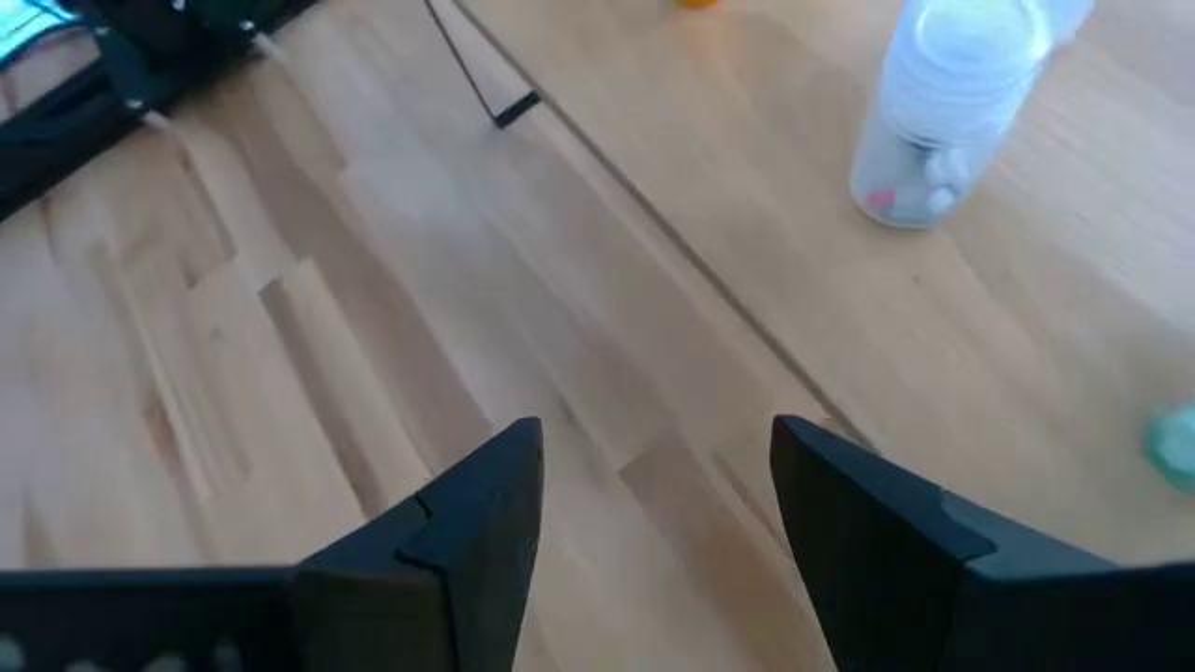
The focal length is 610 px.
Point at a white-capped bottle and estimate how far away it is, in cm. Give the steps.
Position in the image: (943, 103)
Edge pixels: (889, 47), (1010, 128)
Size in pixels = sqrt((1010 - 889)^2 + (128 - 47)^2) = 146 px
Physical size ≈ 3.6 cm
Depth = focal length * physical size / size in pixels = 610 * 3.6 / 146 = 15.0 cm
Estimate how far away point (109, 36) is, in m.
0.488
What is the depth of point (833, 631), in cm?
8.4
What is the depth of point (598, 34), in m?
0.234
